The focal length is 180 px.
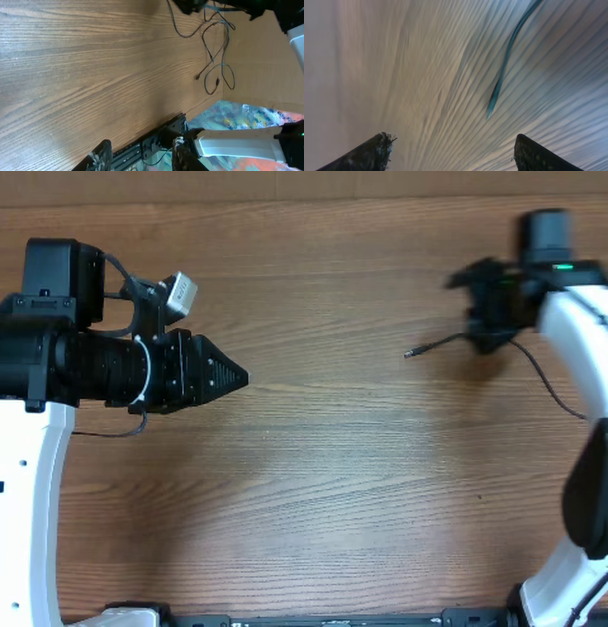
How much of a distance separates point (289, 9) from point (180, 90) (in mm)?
449

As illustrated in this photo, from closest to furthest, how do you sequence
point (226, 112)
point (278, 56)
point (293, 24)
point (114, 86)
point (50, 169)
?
point (293, 24) < point (50, 169) < point (114, 86) < point (278, 56) < point (226, 112)

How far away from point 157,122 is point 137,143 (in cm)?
10.7

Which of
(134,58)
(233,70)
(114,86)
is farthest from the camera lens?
(233,70)

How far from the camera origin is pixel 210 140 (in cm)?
44.2

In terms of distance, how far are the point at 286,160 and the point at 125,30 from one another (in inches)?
17.56

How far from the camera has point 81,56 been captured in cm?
39.3

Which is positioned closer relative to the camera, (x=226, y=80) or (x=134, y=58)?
(x=134, y=58)

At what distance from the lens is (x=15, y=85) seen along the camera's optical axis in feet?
1.01

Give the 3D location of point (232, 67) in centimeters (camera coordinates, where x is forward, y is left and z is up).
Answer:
(93.8, -41.3, 9.5)

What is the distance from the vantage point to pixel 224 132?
440 millimetres

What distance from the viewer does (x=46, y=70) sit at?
1.126 feet

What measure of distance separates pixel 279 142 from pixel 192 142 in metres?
0.19

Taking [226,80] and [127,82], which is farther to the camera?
[226,80]

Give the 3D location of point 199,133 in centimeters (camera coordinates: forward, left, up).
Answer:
(48.2, -12.6, -12.9)

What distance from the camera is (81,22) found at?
1.262 feet

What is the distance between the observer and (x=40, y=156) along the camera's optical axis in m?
0.35

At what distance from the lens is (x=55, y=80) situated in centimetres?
35.8

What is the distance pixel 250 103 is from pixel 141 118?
64.3 centimetres

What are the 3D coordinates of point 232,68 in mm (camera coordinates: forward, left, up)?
(939, -414, 89)

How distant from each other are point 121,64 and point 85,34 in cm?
12.1

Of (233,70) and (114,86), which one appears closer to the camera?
(114,86)

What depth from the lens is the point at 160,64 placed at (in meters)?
0.59
